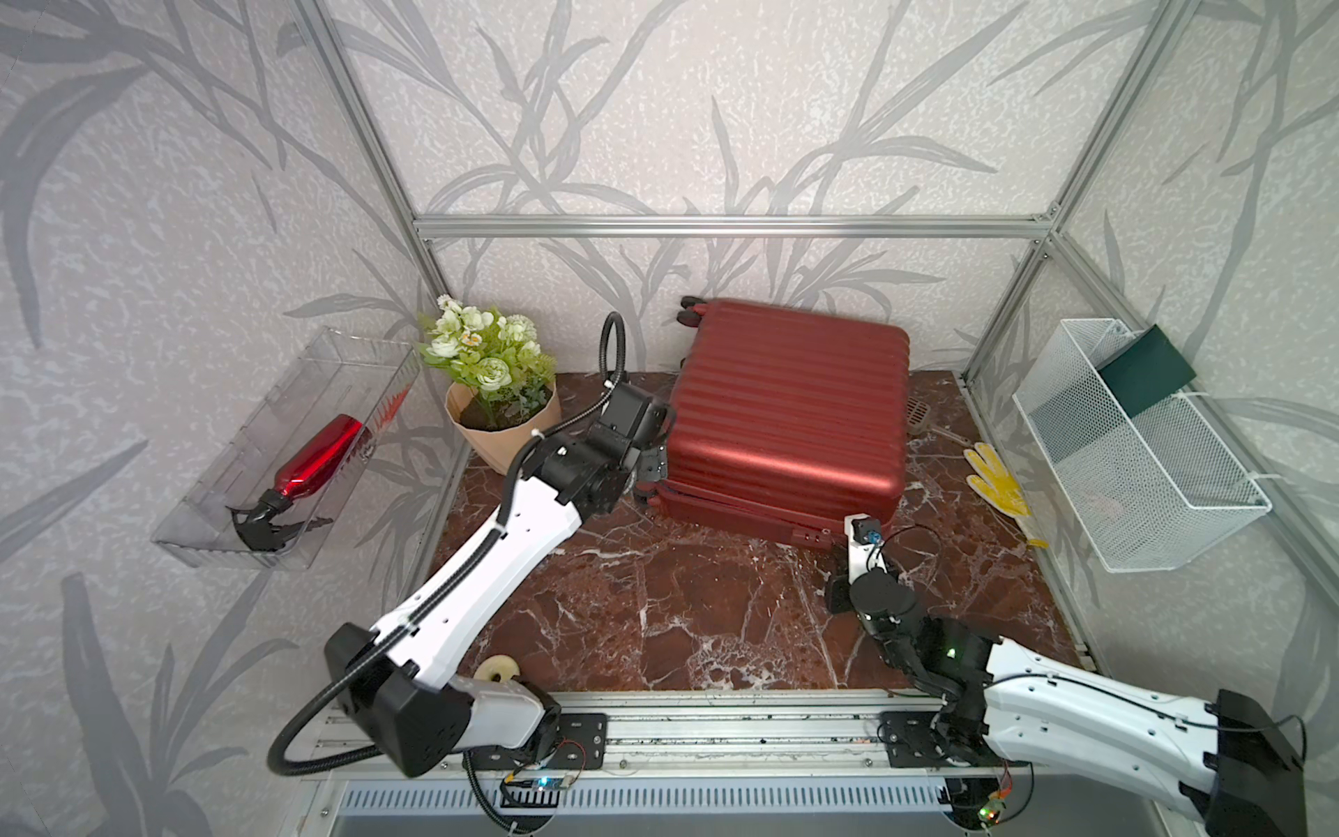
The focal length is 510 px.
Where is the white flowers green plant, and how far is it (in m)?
(511, 374), 0.869 m
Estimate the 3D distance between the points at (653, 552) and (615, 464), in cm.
47.2
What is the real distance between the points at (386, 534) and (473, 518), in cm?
14.4
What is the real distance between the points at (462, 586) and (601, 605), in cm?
49.0
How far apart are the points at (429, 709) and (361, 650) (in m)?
0.069
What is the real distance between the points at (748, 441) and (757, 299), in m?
0.414
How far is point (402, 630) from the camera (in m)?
0.406
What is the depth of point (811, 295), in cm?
111.0
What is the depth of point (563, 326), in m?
1.171
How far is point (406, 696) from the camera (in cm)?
37.7
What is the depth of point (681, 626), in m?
0.861
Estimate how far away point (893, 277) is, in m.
1.084
